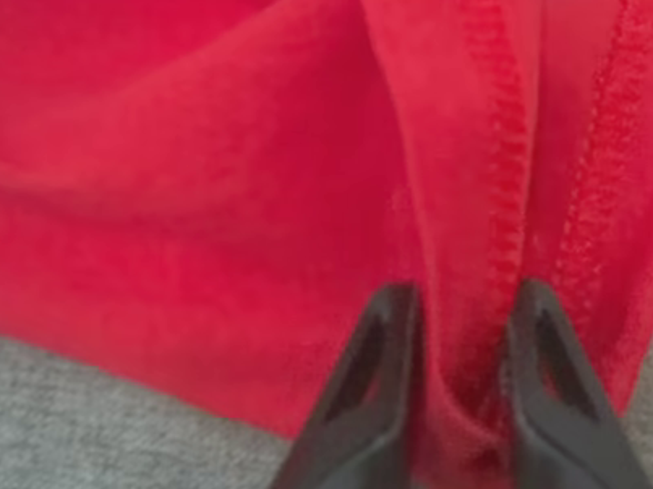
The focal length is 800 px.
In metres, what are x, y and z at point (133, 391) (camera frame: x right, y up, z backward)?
(-0.024, -0.019, -0.107)

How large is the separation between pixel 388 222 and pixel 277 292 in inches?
0.65

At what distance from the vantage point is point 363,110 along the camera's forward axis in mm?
104

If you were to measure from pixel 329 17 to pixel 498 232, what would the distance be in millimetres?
36

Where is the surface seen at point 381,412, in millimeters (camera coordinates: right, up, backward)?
(5, -16, -77)

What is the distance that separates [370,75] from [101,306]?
46 mm

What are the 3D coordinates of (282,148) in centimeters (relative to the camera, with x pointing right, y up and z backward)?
(-0.5, 1.2, -10.5)

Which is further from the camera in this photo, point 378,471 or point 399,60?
point 399,60

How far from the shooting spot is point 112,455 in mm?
105

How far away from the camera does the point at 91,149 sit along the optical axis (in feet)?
0.369

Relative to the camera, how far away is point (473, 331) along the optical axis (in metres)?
0.091

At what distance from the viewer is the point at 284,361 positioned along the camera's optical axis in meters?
0.102

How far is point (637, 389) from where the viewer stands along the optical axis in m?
0.093

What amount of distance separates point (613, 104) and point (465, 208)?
0.026m

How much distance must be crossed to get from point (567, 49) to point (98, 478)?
0.080m

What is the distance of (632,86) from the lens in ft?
0.327

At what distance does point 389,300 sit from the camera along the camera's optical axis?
0.301ft

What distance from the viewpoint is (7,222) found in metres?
0.115

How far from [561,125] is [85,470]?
0.240 ft

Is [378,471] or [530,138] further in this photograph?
[530,138]
